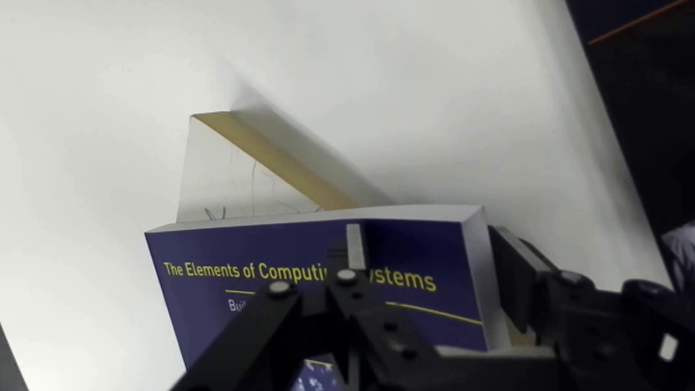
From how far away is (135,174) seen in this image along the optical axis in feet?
1.061

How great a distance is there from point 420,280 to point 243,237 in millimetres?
86

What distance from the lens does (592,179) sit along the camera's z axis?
0.483 ft

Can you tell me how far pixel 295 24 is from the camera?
0.672 ft

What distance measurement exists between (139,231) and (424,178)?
25.4 cm

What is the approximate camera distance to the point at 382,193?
19.8cm

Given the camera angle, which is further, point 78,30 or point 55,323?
point 55,323

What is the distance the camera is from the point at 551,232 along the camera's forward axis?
0.522 feet

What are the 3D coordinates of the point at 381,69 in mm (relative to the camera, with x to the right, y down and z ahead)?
(14, -53, 184)

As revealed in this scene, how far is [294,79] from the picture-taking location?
0.698ft

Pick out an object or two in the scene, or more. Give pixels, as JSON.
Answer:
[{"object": "pale book", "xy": [220, 168]}, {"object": "blue book", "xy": [201, 311]}]

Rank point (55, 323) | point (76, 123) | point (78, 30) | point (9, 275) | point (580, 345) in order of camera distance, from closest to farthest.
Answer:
point (580, 345)
point (78, 30)
point (76, 123)
point (55, 323)
point (9, 275)

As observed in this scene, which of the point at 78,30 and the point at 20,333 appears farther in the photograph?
the point at 20,333

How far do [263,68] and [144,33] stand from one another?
109 millimetres

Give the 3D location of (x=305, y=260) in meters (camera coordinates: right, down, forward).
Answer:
(-0.018, 0.027, 0.179)

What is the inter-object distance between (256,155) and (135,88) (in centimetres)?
13.8

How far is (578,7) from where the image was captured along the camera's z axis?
0.132 metres

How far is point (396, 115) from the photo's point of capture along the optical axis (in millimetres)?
185
